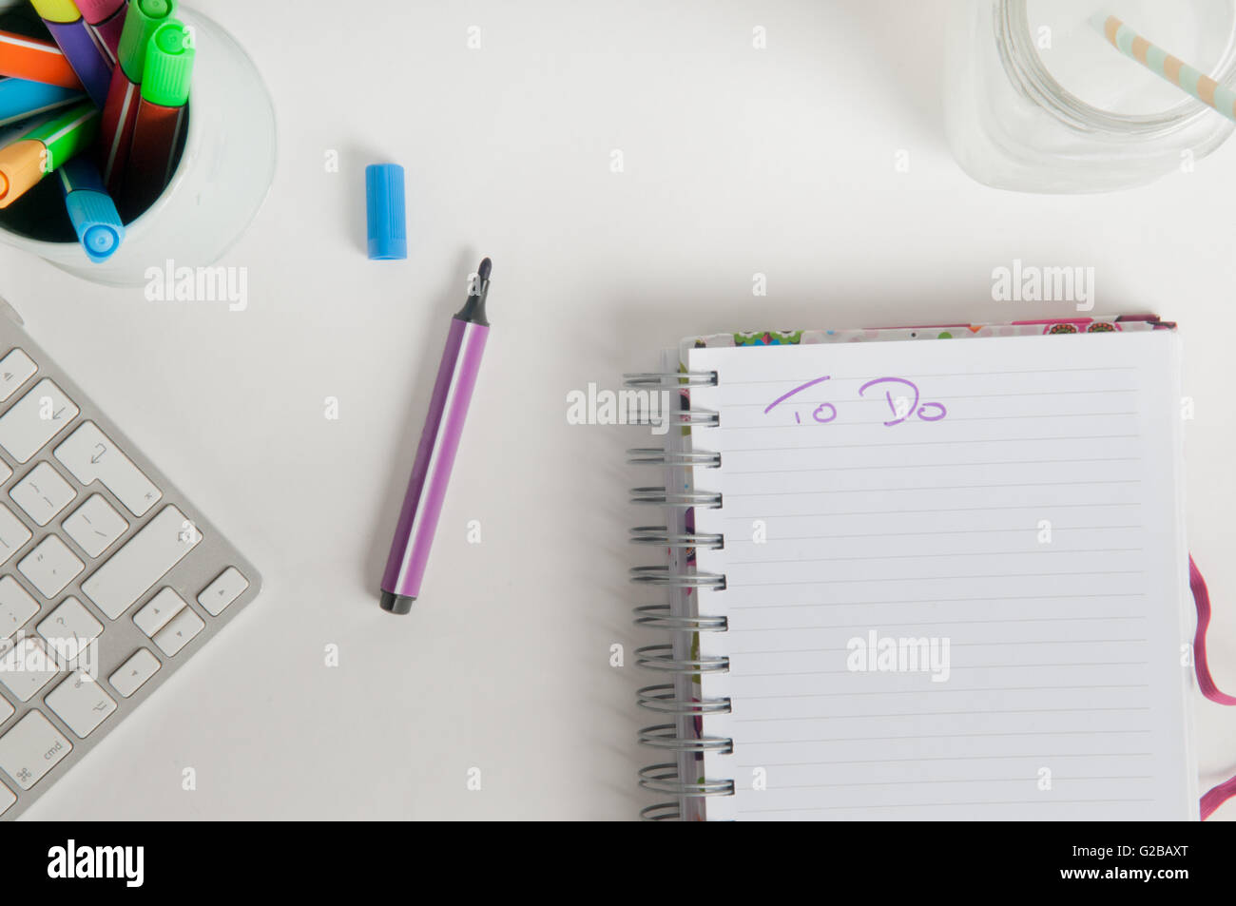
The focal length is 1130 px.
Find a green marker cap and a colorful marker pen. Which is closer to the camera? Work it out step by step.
Green marker cap: pixel (168, 66), depth ≈ 28.8 cm
Colorful marker pen: pixel (436, 449), depth ≈ 36.8 cm
Depths: 28.8 < 36.8
Closer to the camera: green marker cap
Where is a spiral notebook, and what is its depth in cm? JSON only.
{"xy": [921, 576], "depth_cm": 36.4}
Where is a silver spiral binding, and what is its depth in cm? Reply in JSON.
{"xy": [676, 623], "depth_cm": 36.4}
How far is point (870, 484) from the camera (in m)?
0.364
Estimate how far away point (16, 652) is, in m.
0.363
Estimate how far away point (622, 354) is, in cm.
38.0
